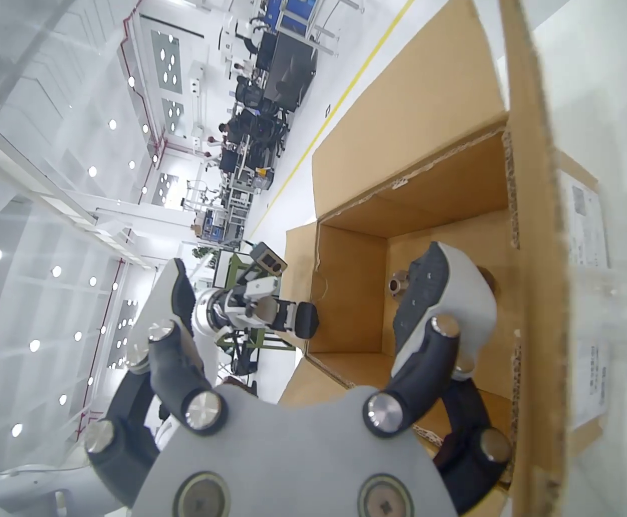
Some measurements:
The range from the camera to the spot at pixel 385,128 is 10.0 in.
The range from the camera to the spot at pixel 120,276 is 238.1 in.
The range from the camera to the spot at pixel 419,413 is 2.5 in.
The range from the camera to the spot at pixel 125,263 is 242.9 in.
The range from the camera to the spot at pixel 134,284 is 241.1 in.
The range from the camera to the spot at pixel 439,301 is 3.1 in.
